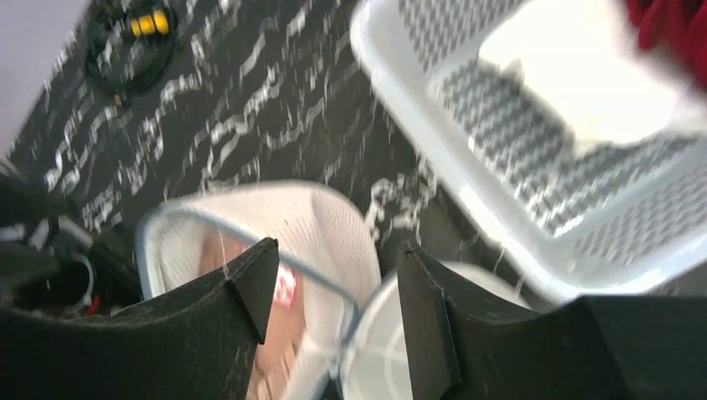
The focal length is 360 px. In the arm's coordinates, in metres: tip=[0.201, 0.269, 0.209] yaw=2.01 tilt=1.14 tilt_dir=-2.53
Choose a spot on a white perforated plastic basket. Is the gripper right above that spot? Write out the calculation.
White perforated plastic basket: at (593, 220)
Spot straight below the gripper: (417, 270)
Error right in the picture: about 0.143 m
Error up in the picture: about 0.034 m
Picture right, in the arm's axes = (cos(yaw), sin(yaw)) = (cos(2.01), sin(2.01)) = (-0.425, 0.905)
Picture up, in the arm's axes = (-sin(yaw), cos(yaw)) = (-0.905, -0.425)
Move = error right * picture right + error up * picture up = 0.143 * (-0.425, 0.905) + 0.034 * (-0.905, -0.425) = (-0.092, 0.115) m
Target = tip + move = (0.201, 0.269) + (-0.092, 0.115) = (0.109, 0.384) m
Distance to move = sqrt((-0.092)^2 + 0.115^2) = 0.147 m
Lined up (within 0.02 m)? 0.147 >= 0.02, so no
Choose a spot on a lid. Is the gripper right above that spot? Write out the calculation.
Lid: at (374, 360)
Spot straight below the gripper: (417, 270)
Error right in the picture: about -0.026 m
Error up in the picture: about -0.070 m
Picture right, in the arm's axes = (cos(yaw), sin(yaw)) = (cos(2.01), sin(2.01)) = (-0.425, 0.905)
Picture up, in the arm's axes = (-sin(yaw), cos(yaw)) = (-0.905, -0.425)
Move = error right * picture right + error up * picture up = -0.026 * (-0.425, 0.905) + (-0.070) * (-0.905, -0.425) = (0.074, 0.006) m
Target = tip + move = (0.201, 0.269) + (0.074, 0.006) = (0.275, 0.275) m
Distance to move = sqrt(0.074^2 + 0.006^2) = 0.074 m
Lined up (within 0.02 m)? 0.074 >= 0.02, so no
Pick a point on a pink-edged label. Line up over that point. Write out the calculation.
Pink-edged label: at (286, 285)
Spot straight below the gripper: (417, 270)
Error right in the picture: about -0.113 m
Error up in the picture: about -0.013 m
Picture right, in the arm's axes = (cos(yaw), sin(yaw)) = (cos(2.01), sin(2.01)) = (-0.425, 0.905)
Picture up, in the arm's axes = (-sin(yaw), cos(yaw)) = (-0.905, -0.425)
Move = error right * picture right + error up * picture up = -0.113 * (-0.425, 0.905) + (-0.013) * (-0.905, -0.425) = (0.060, -0.097) m
Target = tip + move = (0.201, 0.269) + (0.060, -0.097) = (0.261, 0.172) m
Distance to move = sqrt(0.060^2 + (-0.097)^2) = 0.114 m
Lined up to begin with (within 0.02 m)? 0.114 >= 0.02, so no
